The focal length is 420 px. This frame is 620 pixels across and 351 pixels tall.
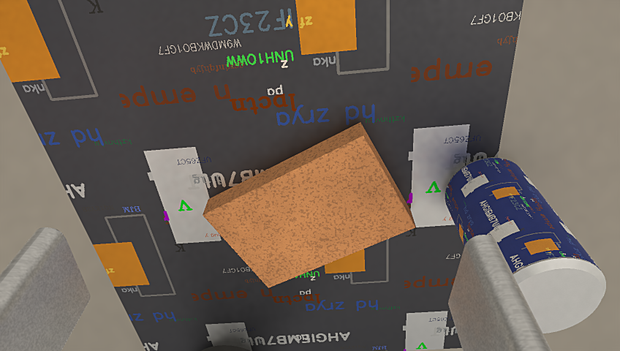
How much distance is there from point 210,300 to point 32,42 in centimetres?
28.0

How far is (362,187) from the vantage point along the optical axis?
0.328 meters

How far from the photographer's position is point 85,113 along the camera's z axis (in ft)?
1.057

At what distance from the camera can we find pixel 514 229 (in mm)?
266

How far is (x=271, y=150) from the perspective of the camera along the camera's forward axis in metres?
0.338

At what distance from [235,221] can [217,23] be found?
0.506 feet

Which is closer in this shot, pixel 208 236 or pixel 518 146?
pixel 518 146

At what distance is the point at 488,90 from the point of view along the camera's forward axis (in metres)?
0.309

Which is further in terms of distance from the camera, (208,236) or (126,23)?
(208,236)

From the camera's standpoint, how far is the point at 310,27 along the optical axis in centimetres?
28.6

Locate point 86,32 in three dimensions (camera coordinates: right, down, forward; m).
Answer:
(-0.154, -0.099, 0.289)

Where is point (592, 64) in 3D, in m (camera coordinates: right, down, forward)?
(0.201, -0.079, 0.298)

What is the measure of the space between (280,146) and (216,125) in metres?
0.052

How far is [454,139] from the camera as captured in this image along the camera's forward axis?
0.331 meters

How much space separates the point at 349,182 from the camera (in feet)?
1.067

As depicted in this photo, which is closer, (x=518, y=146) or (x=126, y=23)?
(x=126, y=23)

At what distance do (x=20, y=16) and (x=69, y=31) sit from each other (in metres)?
0.032
